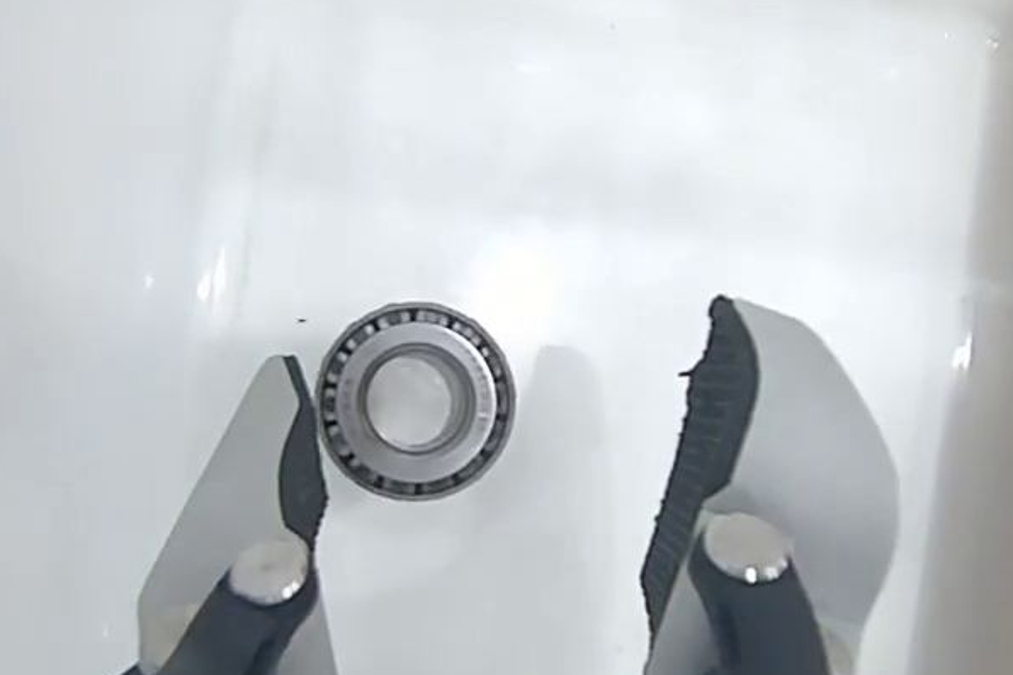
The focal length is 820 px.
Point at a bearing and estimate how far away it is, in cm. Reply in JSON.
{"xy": [412, 403], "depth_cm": 16.2}
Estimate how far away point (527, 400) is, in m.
0.172
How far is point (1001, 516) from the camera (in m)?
0.168
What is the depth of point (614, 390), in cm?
17.4
